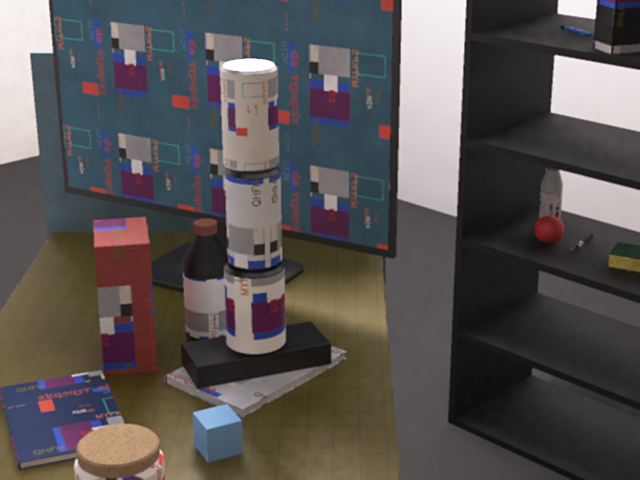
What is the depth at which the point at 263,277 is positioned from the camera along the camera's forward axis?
1379 millimetres

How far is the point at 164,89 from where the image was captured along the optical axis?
5.573ft

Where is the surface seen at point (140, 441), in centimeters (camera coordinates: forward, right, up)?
(110.6, -17.2, -19.4)

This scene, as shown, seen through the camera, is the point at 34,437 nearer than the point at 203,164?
Yes

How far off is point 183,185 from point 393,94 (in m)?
0.39

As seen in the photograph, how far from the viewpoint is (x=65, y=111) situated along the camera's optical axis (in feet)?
5.94

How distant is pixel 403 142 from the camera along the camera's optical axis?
13.239 ft

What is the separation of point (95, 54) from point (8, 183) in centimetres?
268.4

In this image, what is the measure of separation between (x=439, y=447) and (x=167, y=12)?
1.29 metres

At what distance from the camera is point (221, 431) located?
1263mm

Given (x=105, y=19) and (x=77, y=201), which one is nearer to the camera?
(x=105, y=19)

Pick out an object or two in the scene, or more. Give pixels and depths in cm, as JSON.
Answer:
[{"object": "bottle", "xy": [204, 283], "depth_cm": 149.3}]

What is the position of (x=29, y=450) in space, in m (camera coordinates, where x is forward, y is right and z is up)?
(1.274, -0.322, -0.233)

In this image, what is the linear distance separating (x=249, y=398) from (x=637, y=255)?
117.2 cm

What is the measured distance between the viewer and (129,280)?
1417 mm

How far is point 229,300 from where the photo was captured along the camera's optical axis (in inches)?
55.25

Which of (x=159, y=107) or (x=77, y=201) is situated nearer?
(x=159, y=107)

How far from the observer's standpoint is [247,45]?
5.256 ft
